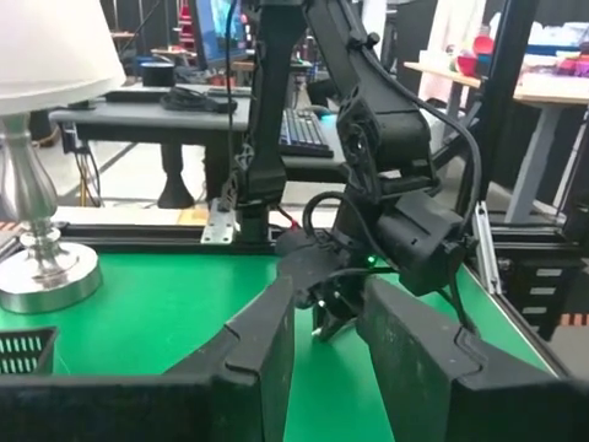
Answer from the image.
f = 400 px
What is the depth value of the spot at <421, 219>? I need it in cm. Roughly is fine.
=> 34 centimeters
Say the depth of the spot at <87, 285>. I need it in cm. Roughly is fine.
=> 54 centimeters
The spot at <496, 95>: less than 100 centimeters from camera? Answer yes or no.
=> yes
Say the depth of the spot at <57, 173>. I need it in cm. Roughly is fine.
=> 319 centimeters
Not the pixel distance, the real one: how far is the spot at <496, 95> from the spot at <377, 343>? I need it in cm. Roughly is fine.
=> 59 centimeters
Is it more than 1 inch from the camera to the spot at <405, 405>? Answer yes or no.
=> yes
